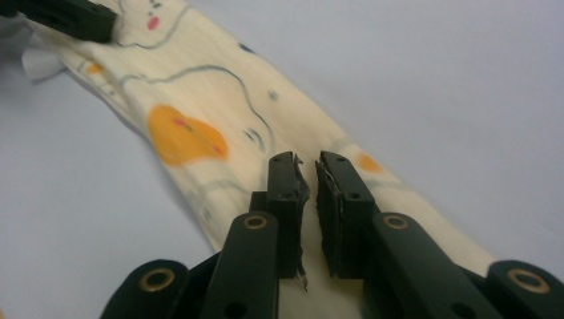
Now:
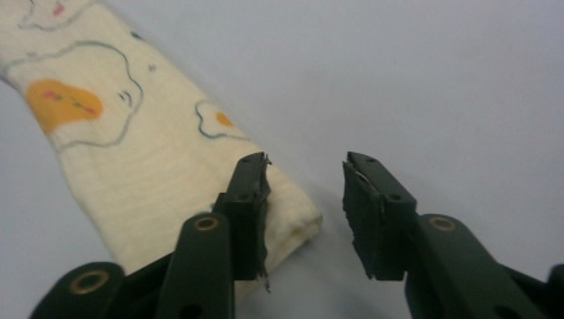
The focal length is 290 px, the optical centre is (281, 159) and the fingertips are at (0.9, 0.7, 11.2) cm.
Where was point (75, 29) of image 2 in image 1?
[178, 47]
